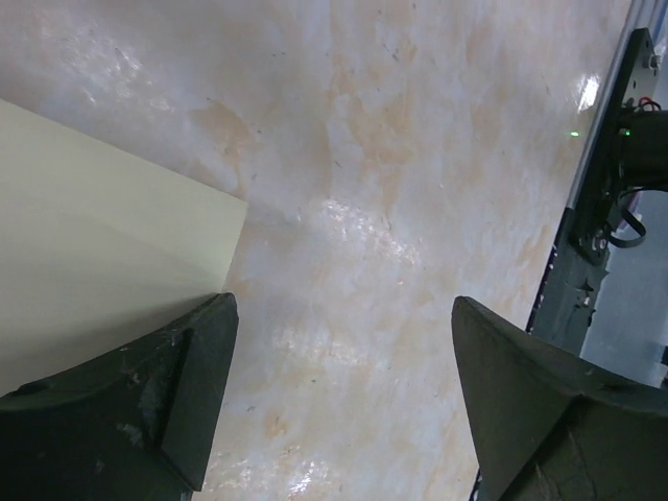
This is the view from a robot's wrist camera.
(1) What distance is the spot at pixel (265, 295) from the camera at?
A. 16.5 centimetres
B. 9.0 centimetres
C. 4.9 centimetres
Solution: A.
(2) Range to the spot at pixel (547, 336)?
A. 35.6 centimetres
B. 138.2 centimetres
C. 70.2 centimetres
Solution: A.
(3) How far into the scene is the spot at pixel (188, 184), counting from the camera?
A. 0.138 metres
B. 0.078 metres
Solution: A.
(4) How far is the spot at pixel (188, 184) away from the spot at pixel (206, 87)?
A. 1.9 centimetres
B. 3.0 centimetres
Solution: B.
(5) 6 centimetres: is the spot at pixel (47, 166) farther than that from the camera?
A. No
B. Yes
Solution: B.
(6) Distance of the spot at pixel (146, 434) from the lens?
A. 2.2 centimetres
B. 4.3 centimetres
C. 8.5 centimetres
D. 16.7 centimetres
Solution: C.
